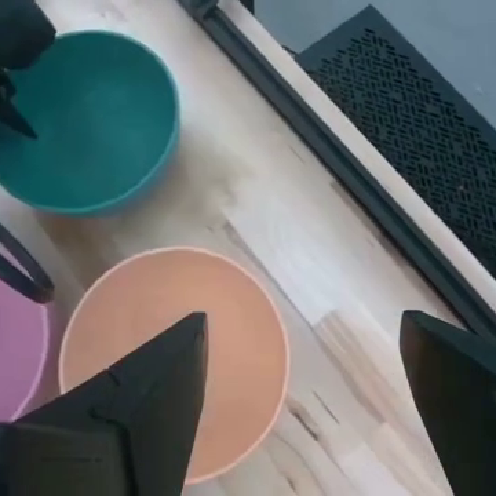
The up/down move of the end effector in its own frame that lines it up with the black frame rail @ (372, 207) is 41 mm down.
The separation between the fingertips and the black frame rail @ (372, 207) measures 278 mm.
